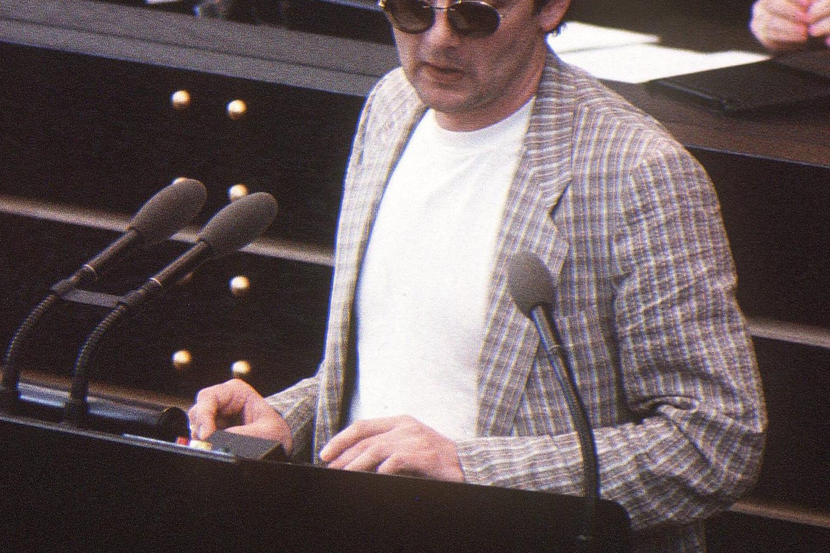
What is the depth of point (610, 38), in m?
14.213
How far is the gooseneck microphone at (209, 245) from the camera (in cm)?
1317.1
